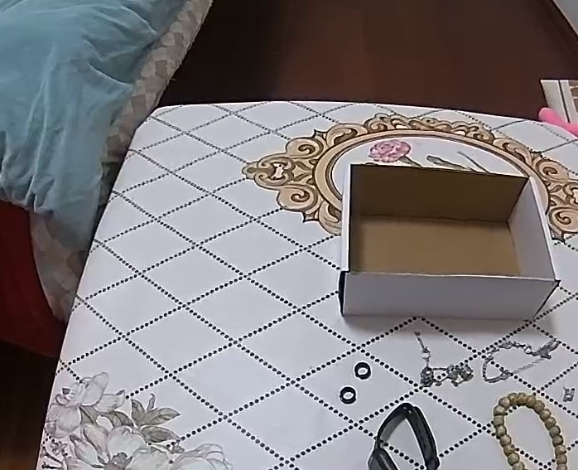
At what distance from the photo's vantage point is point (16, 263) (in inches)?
22.89

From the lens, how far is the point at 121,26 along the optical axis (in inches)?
24.06

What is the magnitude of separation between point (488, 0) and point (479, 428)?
187.5 centimetres

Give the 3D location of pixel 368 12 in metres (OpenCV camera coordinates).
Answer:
(0.255, -0.796, 1.667)

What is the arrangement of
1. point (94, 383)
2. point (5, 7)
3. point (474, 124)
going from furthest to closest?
point (5, 7) > point (474, 124) > point (94, 383)

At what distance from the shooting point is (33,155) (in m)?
0.48

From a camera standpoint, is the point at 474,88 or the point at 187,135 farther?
the point at 474,88

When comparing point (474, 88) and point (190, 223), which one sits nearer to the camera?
point (190, 223)

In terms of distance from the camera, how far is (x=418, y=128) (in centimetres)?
59.5

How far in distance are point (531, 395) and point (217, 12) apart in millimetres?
1699

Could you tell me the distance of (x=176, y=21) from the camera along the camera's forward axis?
807 millimetres

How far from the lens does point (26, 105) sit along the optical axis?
0.48 meters

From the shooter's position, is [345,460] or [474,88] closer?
[345,460]

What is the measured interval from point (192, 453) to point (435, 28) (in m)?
1.61

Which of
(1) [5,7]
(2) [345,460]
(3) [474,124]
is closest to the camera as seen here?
(2) [345,460]

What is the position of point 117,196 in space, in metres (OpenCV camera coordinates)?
(-0.194, -0.048, 0.553)

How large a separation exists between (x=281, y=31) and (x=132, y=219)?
1262 mm

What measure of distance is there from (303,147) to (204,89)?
36.79 inches

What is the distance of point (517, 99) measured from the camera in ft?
4.45

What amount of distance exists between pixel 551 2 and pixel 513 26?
0.24 meters

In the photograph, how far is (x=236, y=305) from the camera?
18.04 inches

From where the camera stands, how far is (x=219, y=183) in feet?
1.82

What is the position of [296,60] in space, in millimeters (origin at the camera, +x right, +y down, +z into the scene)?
(13, -530, 1482)
